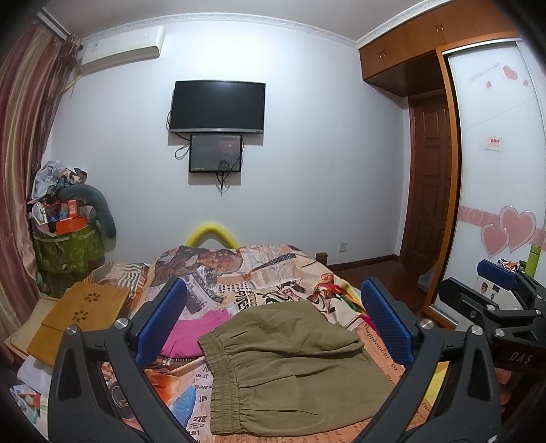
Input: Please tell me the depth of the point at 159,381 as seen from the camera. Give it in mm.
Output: 326 millimetres
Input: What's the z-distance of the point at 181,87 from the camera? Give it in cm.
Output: 126.9 centimetres
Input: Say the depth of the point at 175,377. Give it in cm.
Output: 36.1 centimetres
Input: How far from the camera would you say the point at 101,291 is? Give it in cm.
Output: 64.0 centimetres
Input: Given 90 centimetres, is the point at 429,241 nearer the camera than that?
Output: no
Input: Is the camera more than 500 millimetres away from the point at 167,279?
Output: yes
